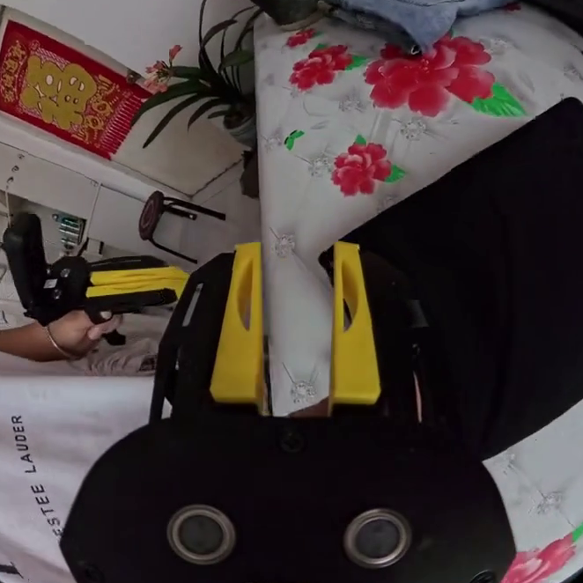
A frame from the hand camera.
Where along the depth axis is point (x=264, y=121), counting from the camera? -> Point (x=264, y=121) sits about 48.4 cm away.
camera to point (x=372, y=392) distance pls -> Close to 6.4 cm.
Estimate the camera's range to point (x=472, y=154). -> 24.2 cm from the camera.
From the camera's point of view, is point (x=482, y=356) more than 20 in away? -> No.
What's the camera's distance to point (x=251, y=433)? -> About 5.2 cm.
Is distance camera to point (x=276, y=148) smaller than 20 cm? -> No.
